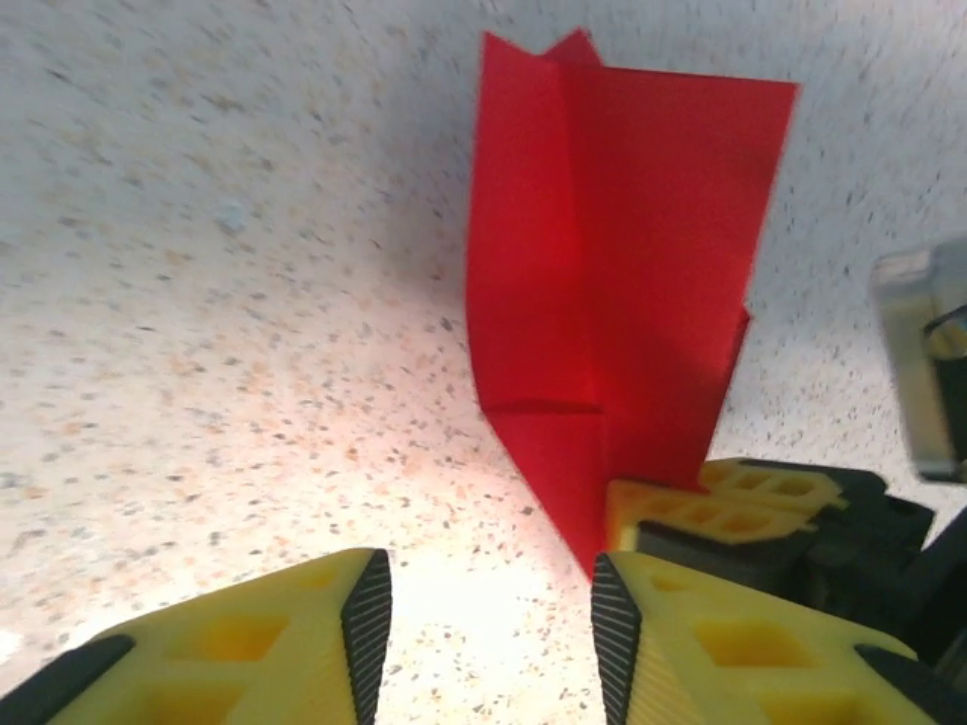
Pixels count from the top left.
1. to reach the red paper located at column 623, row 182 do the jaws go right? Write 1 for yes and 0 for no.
1
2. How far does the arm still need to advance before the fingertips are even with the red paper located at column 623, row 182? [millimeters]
88 millimeters
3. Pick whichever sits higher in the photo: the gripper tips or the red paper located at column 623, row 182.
the red paper located at column 623, row 182
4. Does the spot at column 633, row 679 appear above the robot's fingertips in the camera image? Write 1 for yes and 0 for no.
0
